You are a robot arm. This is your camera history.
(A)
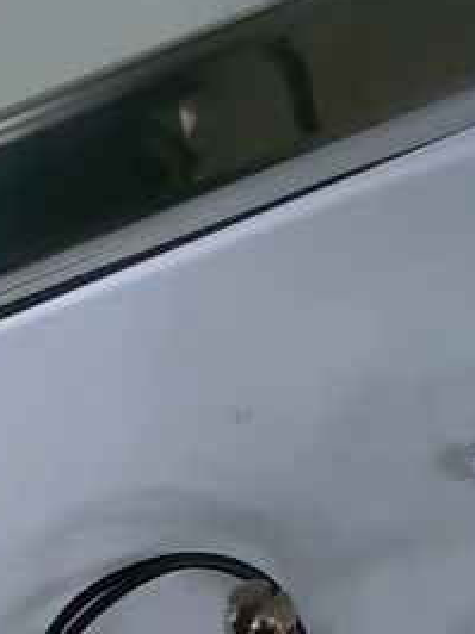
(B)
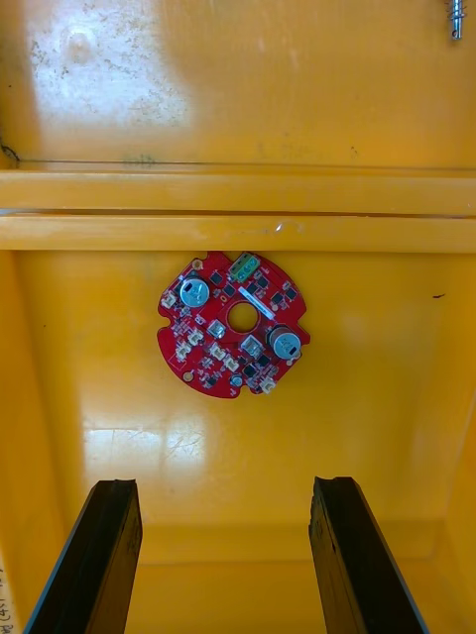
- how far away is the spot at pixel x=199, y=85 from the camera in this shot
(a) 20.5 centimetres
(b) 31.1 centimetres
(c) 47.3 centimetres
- a
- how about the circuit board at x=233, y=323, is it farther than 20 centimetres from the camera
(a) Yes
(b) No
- a
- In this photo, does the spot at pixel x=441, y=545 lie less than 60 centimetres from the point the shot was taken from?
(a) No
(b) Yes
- b
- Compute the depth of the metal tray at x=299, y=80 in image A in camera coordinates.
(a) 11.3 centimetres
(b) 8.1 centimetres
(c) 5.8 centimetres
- b
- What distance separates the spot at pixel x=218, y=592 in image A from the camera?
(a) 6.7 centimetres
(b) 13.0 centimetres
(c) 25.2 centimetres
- b
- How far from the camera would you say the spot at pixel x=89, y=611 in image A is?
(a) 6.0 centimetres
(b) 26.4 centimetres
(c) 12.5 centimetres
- c
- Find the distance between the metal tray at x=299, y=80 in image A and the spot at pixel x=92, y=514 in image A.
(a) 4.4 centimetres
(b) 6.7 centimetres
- b
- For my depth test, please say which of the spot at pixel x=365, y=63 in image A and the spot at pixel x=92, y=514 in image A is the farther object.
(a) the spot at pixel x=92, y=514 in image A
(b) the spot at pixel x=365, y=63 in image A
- a
